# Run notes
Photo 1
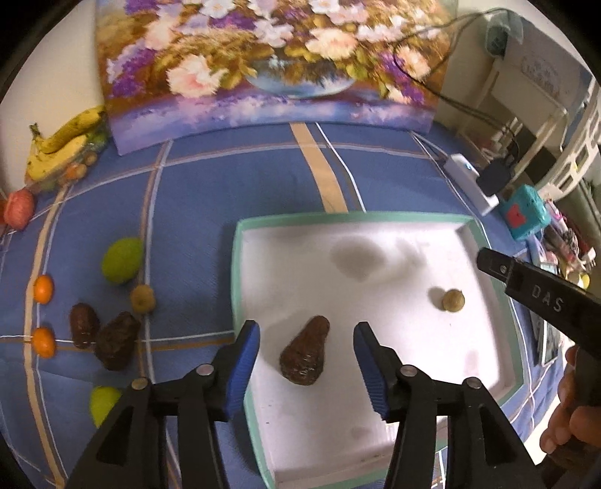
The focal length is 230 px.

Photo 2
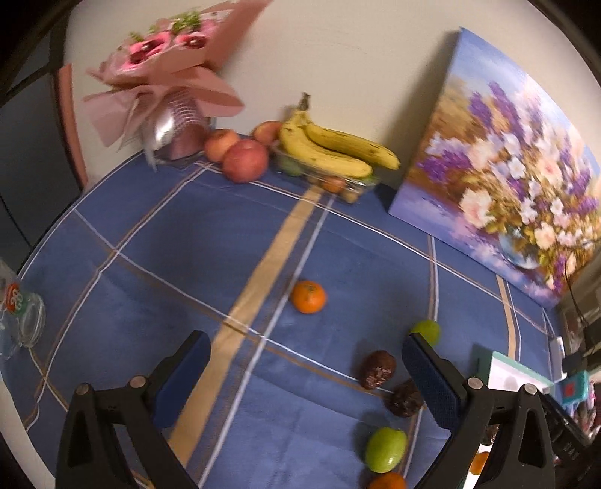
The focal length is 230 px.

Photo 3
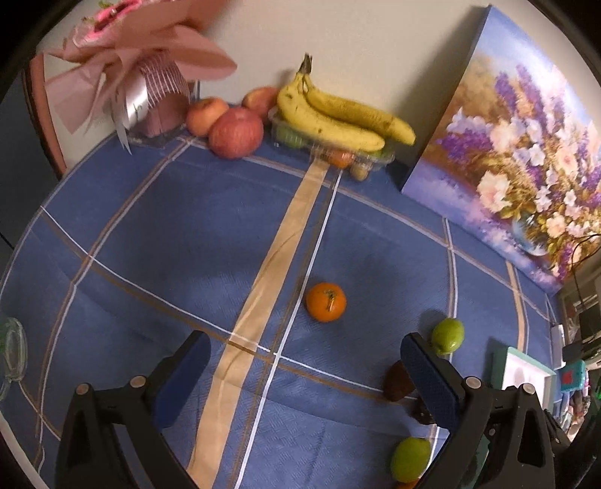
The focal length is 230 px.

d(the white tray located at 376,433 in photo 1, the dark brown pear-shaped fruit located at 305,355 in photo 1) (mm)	101
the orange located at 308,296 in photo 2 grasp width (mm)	38
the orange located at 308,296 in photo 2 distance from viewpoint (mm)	237
